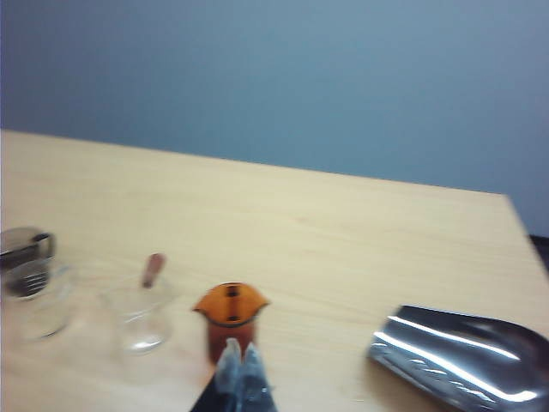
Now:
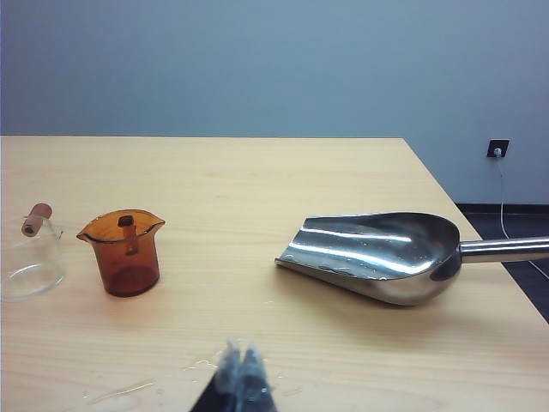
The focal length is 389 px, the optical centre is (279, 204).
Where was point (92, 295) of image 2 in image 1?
[195, 360]
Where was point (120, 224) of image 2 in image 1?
[226, 297]
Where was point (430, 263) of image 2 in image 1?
[533, 392]
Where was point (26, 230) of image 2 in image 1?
[144, 284]
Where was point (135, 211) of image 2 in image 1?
[240, 285]
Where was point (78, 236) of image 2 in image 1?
[193, 309]
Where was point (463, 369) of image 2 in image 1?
out of view
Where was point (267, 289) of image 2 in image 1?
[357, 384]
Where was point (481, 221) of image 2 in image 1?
out of view
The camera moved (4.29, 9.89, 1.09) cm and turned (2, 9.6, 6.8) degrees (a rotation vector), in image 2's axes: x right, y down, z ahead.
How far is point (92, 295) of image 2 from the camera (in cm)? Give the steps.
In image 1: (195, 360)
Lens distortion: small
With the camera's turn undone = (195, 360) rotated by (-2, -9.6, -6.8) degrees = (143, 398)
Shift in y = 398 - 295 = 103 px
Pixels from centre = 398 - 204 = 194 px
Depth = (focal length * move down - pixels from centre * move ahead) / shift = (389 * 9.89 - 194 * 1.09) / 103 = (3847.21 - 211.46) / 103 = 3635.75 / 103 = 35.3 cm
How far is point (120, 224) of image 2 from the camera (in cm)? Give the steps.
In image 1: (226, 297)
Lens distortion: small
With the camera's turn undone = (226, 297) rotated by (-2, -9.6, -6.8) degrees = (170, 325)
Shift in y = 325 - 224 = 101 px
Pixels from centre = 325 - 204 = 121 px
Depth = (focal length * move down - pixels from centre * move ahead) / shift = (389 * 9.89 - 121 * 1.09) / 101 = (3847.21 - 131.89) / 101 = 3715.32 / 101 = 36.8 cm
